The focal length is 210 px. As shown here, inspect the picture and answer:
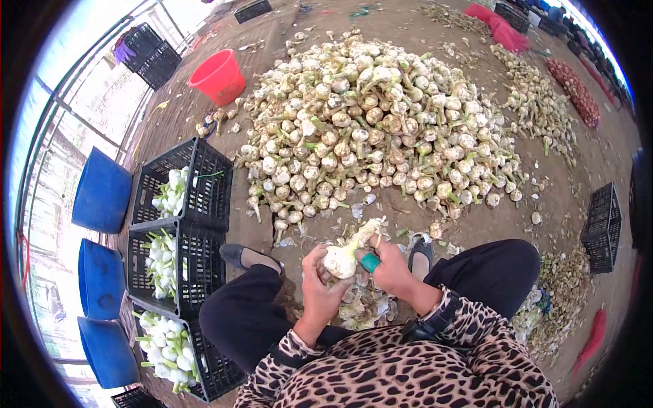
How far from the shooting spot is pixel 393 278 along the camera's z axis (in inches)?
11.45

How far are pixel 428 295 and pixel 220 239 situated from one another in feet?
2.131

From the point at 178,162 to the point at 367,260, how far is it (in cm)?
76.8

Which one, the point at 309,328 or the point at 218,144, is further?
the point at 218,144

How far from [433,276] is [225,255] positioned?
616 millimetres

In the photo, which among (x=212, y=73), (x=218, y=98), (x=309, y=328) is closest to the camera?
(x=309, y=328)

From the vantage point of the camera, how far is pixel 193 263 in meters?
0.498

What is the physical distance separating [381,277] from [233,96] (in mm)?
992

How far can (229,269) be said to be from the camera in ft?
2.047

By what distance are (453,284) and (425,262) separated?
0.788 ft

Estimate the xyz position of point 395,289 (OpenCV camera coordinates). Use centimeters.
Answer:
(10.3, 13.5, 28.9)

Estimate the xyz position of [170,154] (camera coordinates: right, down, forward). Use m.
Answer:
(-0.587, -0.174, 0.602)

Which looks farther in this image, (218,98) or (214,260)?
(218,98)

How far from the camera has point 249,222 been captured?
2.260 feet

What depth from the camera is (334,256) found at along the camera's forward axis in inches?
12.24

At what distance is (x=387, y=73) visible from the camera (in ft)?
1.692

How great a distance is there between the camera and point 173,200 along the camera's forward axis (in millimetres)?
605

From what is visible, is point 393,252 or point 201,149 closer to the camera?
point 393,252

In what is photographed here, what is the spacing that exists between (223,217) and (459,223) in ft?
2.821

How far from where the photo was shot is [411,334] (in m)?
0.286

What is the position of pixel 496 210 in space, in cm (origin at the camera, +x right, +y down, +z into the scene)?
(67.8, 3.6, 64.2)

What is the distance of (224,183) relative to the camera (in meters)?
0.716

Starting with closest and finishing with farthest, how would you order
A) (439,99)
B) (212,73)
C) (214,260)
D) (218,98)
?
(439,99) → (214,260) → (212,73) → (218,98)
